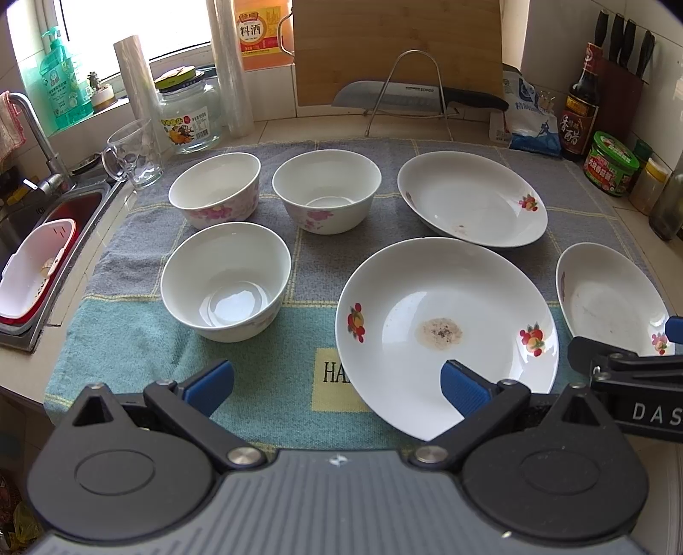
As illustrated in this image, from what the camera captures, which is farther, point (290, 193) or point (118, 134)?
point (118, 134)

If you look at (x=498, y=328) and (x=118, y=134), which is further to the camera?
(x=118, y=134)

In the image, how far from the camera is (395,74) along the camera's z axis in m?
0.411

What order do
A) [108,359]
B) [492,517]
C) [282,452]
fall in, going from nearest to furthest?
[492,517], [282,452], [108,359]

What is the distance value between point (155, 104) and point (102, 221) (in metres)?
0.221

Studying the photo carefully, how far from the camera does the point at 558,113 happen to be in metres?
0.451

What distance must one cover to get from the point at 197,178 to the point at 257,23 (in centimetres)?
32.1

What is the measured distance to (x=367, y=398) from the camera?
0.195 m

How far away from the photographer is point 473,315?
0.257 metres

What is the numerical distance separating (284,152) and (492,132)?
370 mm

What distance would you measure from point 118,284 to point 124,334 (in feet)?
0.241

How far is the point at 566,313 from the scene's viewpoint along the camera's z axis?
247 millimetres

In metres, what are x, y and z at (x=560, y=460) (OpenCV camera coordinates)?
(0.047, 0.037, 0.047)

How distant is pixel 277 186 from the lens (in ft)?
1.009

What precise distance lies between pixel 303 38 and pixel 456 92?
256 mm

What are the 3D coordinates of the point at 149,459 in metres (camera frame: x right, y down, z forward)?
(-0.040, 0.036, 0.051)

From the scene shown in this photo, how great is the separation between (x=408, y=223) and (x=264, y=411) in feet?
0.776

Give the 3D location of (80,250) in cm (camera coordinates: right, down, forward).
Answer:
(-37.4, -5.3, 34.8)

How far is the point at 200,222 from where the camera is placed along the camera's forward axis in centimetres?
30.7

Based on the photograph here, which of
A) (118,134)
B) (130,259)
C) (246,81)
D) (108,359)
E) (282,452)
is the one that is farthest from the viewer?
(246,81)

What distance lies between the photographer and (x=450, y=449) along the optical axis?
0.060 meters

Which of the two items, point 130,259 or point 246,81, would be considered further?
point 246,81

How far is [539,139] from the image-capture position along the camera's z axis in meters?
0.426
